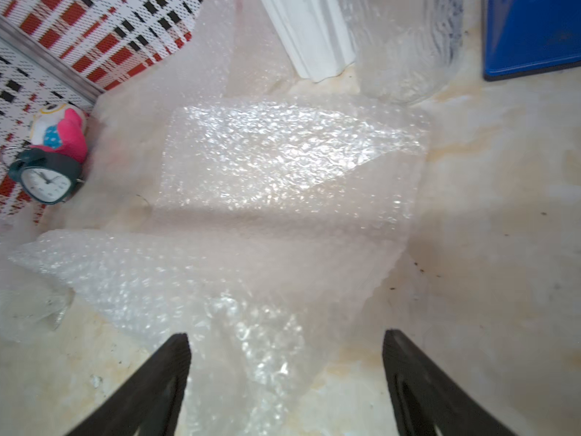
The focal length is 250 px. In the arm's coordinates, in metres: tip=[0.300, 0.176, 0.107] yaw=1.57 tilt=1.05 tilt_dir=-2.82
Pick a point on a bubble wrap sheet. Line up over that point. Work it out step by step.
Bubble wrap sheet: pixel (248, 157)
Going straight down, the gripper lands at: (351, 356)
Error right in the picture ≈ -0.078 m
Error up in the picture ≈ 0.172 m
Picture right, in the arm's axes = (cos(yaw), sin(yaw)) = (cos(1.57), sin(1.57)) = (0.001, 1.000)
Picture up, in the arm's axes = (-sin(yaw), cos(yaw)) = (-1.000, 0.001)
Move = error right × picture right + error up × picture up = -0.078 × (0.001, 1.000) + 0.172 × (-1.000, 0.001) = (-0.172, -0.078) m
Target = tip + move = (0.300, 0.176) + (-0.172, -0.078) = (0.128, 0.098) m
Length of the move = √((-0.172)² + (-0.078)²) = 0.189 m
Lined up to begin with (within 0.02 m)? 0.189 ≥ 0.02, so no
